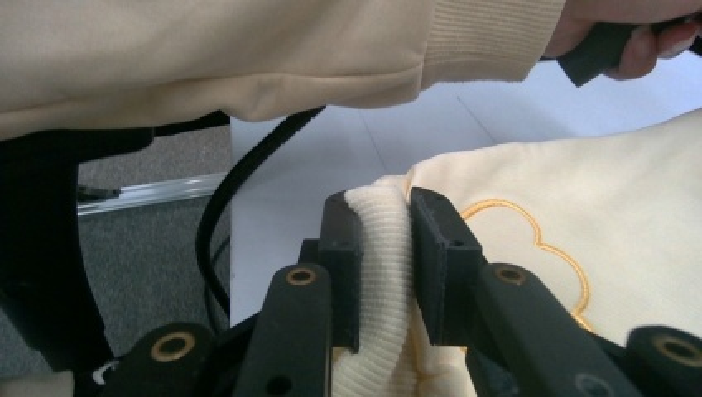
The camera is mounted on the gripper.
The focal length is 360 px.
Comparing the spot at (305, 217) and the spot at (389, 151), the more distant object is the spot at (389, 151).
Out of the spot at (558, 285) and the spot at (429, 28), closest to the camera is the spot at (429, 28).
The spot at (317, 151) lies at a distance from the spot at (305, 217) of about 6 centimetres.
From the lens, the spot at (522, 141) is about 28 centimetres away.
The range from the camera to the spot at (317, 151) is 27 centimetres.
